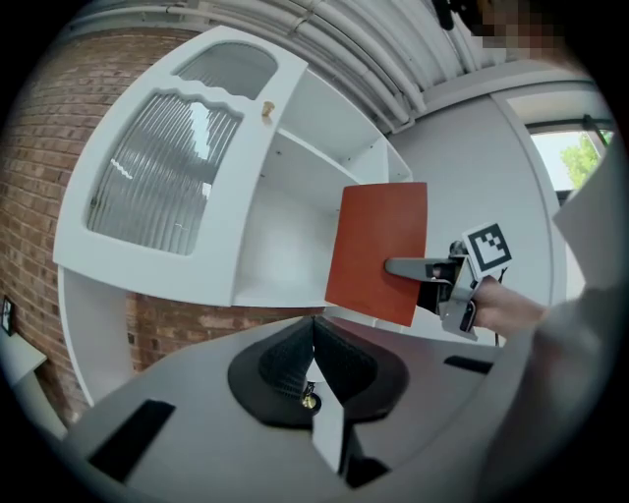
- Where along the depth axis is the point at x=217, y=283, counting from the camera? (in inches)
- That's 6.8 in.
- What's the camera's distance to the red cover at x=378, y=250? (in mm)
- The depth is 249 mm.
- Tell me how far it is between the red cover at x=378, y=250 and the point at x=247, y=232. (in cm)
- Close to 37.4 cm.
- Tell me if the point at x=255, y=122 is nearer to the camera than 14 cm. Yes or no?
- No.
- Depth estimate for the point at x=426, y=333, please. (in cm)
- The depth is 69.2 cm.
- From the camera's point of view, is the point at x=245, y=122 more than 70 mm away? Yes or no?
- Yes.
